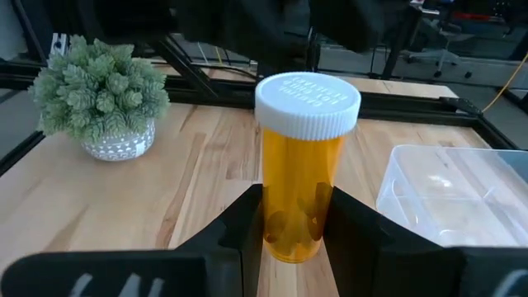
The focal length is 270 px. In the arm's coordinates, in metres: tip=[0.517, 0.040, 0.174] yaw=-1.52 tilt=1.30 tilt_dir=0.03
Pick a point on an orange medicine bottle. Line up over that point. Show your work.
Orange medicine bottle: at (307, 101)
Where the gripper would land: (296, 193)
Gap right in the image: about -0.006 m (measured in the arm's xy plane; from this camera angle, the point appears right of the landing spot)
Gap up in the image: about -0.012 m (measured in the arm's xy plane; from this camera angle, the point appears above the landing spot)
Image right, in the arm's axes = (cos(yaw), sin(yaw)) = (cos(-1.52), sin(-1.52)) = (0.051, -0.999)
Image up, in the arm's axes = (-sin(yaw), cos(yaw)) = (0.999, 0.051)
Move = gap right * image right + gap up * image up = -0.006 * (0.051, -0.999) + (-0.012) * (0.999, 0.051) = (-0.012, 0.005) m
Target = tip + move = (0.517, 0.040) + (-0.012, 0.005) = (0.505, 0.045) m
Distance to move = sqrt((-0.012)^2 + 0.005^2) = 0.013 m
Lined up before moving (within 0.02 m)? 0.013 < 0.02, so yes
